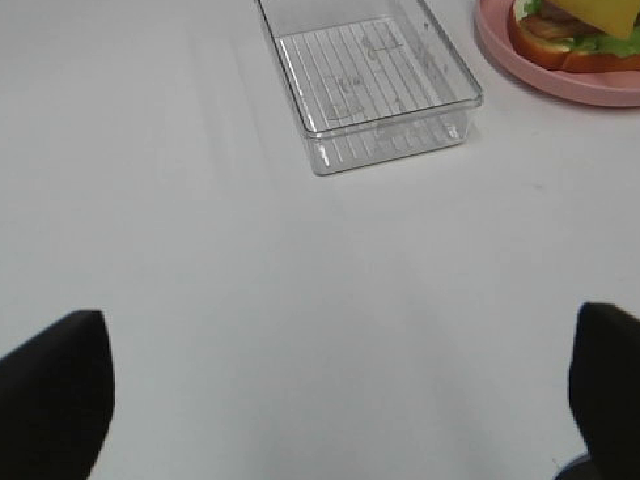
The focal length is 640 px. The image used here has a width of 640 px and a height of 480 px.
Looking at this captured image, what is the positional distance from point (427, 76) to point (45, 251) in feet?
1.062

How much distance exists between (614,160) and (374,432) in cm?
27.2

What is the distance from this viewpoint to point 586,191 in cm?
45.6

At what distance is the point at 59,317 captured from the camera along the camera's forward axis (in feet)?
1.353

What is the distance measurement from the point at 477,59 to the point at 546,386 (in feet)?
0.968

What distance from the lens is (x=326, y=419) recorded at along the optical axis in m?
0.368

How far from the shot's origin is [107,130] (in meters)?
0.508

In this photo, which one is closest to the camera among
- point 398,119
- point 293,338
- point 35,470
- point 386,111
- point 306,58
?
point 35,470

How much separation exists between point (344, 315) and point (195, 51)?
0.294m

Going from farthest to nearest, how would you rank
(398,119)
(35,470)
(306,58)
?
(306,58), (398,119), (35,470)

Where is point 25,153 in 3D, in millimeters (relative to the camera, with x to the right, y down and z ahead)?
(-223, -66, 496)

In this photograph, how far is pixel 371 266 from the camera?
0.426 meters

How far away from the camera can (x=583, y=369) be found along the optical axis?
0.118 metres

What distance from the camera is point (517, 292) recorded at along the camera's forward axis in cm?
41.0

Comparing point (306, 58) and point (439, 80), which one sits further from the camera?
point (306, 58)

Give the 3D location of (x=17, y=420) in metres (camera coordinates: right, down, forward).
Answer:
(-0.041, 0.024, 0.092)

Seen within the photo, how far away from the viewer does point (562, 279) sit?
1.359ft

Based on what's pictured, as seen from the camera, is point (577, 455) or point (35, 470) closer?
point (35, 470)

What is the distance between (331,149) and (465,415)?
0.197m

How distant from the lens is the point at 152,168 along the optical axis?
484 millimetres

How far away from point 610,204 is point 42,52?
484 millimetres

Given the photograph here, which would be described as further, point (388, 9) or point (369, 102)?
point (388, 9)

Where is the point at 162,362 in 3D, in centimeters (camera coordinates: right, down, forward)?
(-9.2, 7.1, 39.2)
